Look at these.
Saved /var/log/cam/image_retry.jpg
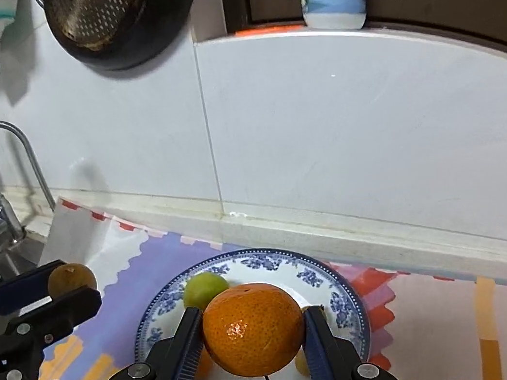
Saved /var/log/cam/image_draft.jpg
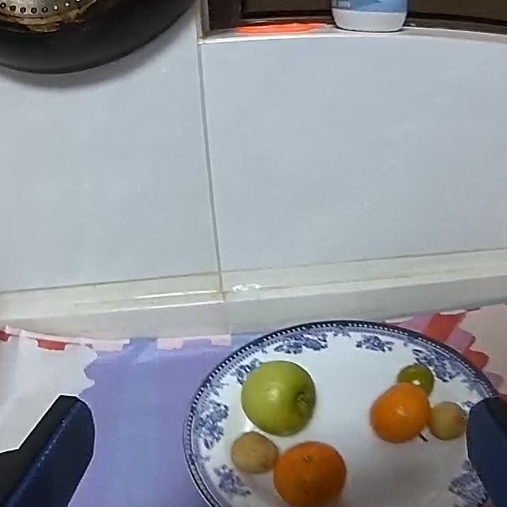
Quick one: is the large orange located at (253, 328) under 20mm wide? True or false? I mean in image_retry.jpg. False
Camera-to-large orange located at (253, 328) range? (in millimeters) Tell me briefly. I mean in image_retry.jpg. Depth: 98mm.
